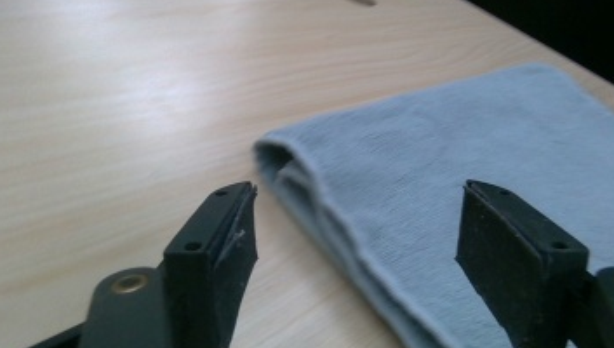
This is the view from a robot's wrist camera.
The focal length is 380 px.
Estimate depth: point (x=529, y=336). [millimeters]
70 mm

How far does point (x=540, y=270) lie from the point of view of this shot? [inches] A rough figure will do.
3 in

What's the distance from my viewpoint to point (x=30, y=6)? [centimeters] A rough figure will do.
31 cm

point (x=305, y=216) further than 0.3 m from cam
no

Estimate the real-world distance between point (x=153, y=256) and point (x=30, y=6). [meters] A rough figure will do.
0.26 m

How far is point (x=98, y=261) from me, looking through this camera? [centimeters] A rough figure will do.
17 cm

